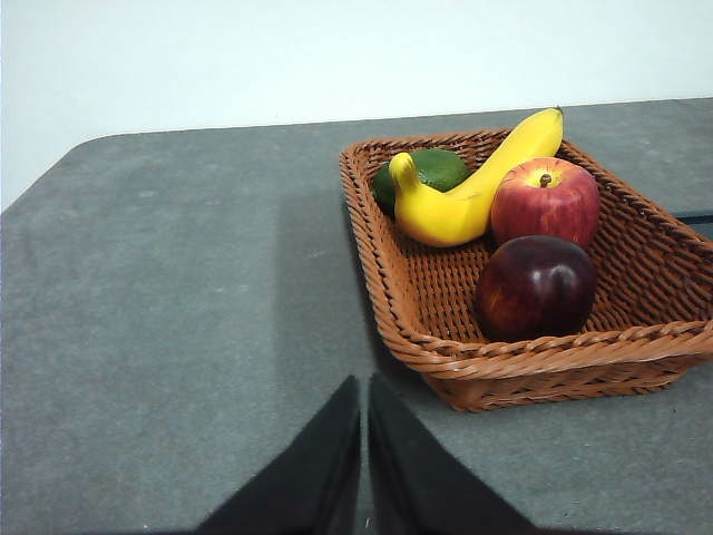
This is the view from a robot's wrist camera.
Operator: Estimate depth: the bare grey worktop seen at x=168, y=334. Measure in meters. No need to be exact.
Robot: about 0.33 metres
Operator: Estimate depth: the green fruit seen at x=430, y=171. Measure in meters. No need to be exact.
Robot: about 0.40 metres
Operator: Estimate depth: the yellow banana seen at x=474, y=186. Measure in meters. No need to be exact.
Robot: about 0.37 metres
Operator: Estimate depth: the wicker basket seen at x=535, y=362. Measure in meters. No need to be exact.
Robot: about 0.23 metres
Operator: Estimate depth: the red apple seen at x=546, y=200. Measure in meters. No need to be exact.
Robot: about 0.32 metres
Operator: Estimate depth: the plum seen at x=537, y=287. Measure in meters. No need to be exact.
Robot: about 0.27 metres
